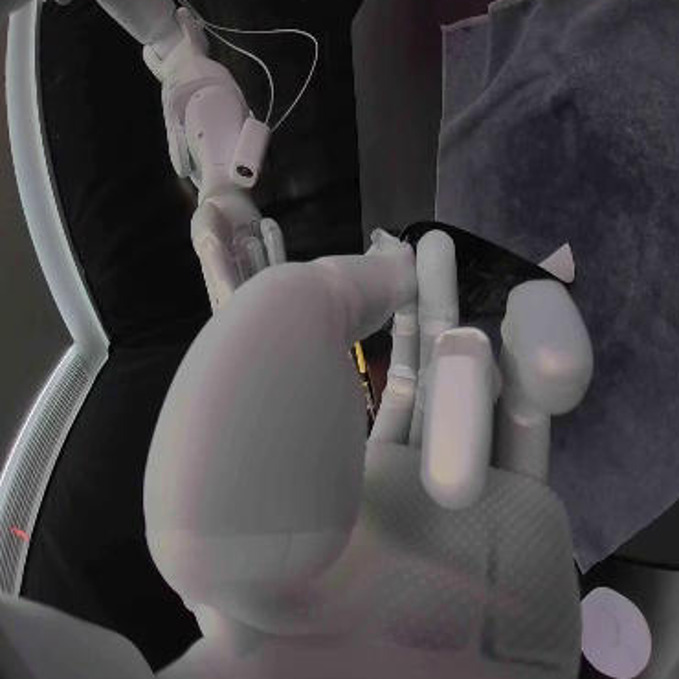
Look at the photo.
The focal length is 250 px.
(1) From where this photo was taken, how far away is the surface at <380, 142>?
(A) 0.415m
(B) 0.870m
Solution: (A)
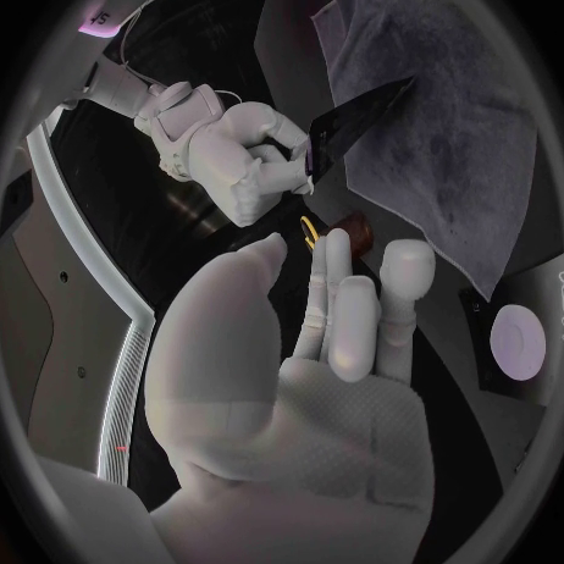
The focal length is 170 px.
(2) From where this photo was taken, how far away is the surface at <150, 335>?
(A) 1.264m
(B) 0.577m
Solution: (A)
